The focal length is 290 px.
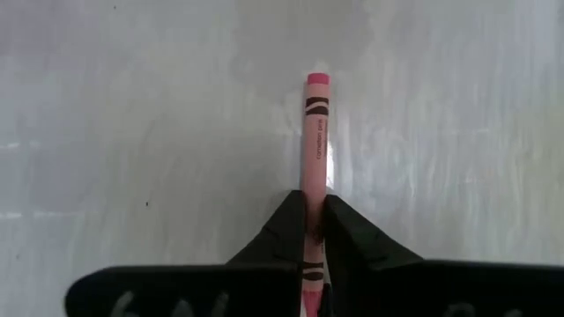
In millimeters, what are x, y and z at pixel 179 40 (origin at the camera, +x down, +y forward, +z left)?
(-50, 120, 44)

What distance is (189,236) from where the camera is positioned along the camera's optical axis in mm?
123

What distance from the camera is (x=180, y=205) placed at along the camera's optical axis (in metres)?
0.122

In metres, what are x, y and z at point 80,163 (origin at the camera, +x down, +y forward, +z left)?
(0.002, 0.116, 0.083)

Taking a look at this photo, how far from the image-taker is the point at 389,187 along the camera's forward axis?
5.26 inches

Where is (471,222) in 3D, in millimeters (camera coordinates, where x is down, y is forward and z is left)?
(31, 139, -92)

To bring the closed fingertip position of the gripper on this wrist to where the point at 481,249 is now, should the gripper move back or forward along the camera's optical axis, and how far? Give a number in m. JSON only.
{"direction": "forward", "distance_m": 0.031}

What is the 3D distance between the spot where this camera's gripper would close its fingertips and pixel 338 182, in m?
0.027

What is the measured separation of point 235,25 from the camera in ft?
0.404

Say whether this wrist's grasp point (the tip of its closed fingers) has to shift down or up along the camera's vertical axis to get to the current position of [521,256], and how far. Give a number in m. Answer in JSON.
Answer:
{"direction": "down", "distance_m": 0.030}

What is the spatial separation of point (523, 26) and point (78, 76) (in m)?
0.205

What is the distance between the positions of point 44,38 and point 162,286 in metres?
0.128

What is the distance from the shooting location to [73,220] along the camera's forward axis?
116mm

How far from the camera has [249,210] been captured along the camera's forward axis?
0.126 m

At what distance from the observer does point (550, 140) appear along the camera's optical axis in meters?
0.144

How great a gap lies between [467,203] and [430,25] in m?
0.087

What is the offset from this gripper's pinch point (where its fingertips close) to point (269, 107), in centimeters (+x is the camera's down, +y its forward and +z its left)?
(-4.1, 1.7, 1.7)

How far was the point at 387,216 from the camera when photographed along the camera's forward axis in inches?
5.27

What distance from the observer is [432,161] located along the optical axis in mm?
136

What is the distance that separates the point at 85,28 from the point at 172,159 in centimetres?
6.3

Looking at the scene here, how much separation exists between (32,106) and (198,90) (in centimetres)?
6.5

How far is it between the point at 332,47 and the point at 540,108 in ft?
0.362
